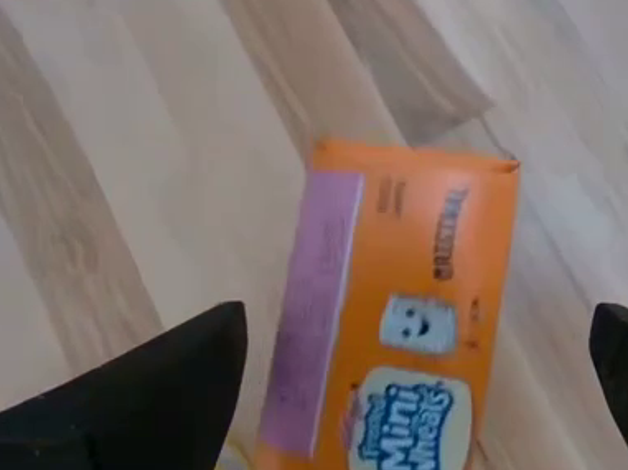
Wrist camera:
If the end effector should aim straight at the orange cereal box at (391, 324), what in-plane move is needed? The offset is 0.6 centimetres left and 0.6 centimetres up.
